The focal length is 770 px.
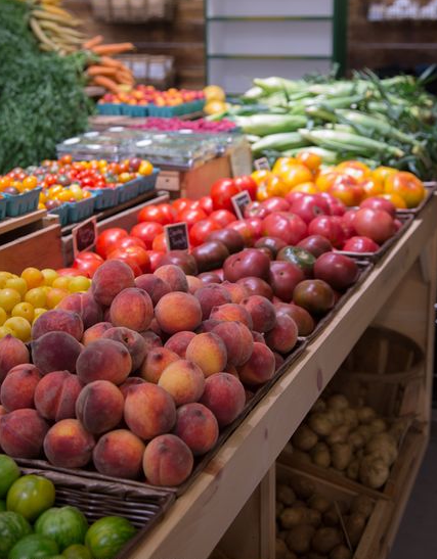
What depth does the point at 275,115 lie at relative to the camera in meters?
4.03

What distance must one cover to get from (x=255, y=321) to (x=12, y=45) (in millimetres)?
3329

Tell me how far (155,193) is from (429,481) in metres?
1.54

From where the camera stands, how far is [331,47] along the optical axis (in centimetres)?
686

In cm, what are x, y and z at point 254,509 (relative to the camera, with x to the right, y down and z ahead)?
(8, 49, 163)

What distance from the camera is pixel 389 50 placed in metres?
7.14

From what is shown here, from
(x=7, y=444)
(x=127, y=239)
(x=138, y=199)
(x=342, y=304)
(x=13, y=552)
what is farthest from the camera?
(x=138, y=199)

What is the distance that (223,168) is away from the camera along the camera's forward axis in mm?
3560

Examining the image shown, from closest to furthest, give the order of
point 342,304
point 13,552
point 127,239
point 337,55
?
point 13,552 < point 342,304 < point 127,239 < point 337,55

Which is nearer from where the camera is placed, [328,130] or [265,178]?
[265,178]

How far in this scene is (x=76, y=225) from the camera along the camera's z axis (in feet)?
8.00

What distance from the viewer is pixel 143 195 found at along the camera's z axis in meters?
2.94

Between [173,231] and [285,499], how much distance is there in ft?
2.77

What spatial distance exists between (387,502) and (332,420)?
31 centimetres

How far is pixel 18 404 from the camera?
4.04 ft

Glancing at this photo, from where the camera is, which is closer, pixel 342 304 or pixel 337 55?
pixel 342 304

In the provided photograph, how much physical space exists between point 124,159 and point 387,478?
1609 mm

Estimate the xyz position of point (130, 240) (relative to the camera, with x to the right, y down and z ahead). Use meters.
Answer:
(-0.26, -0.12, 2.28)

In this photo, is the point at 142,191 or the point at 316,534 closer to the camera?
the point at 316,534

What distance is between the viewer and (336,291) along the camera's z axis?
6.61 ft

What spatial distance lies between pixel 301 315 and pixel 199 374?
55 cm

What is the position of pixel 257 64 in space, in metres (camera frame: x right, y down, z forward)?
(0.36, -2.00, 7.16)

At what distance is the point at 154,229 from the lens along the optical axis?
2.39 m
